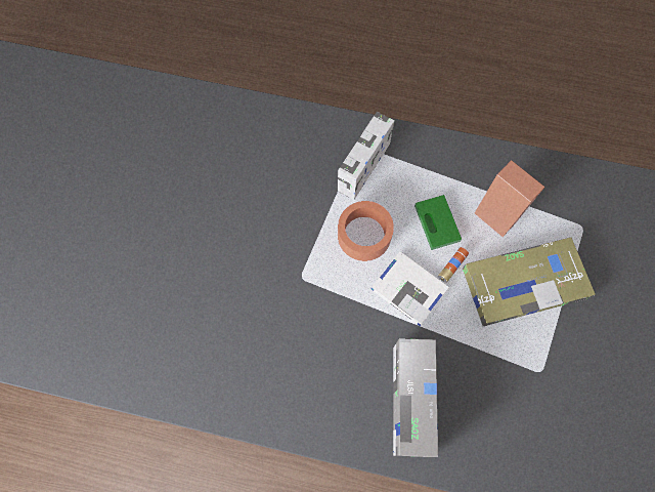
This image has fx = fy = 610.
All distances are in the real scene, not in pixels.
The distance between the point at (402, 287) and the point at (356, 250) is 4.3 inches.
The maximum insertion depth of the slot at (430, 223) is 0.4 inches.
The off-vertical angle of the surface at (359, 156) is 90°.
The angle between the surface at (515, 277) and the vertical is 90°.
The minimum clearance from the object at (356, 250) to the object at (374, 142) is 0.9 inches.
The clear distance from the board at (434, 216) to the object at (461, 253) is 0.5 inches.
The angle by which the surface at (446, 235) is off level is 0°.
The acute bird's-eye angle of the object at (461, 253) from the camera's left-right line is 51°.
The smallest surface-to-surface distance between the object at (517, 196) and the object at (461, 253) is 2.9 inches.
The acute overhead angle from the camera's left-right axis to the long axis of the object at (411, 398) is 88°.
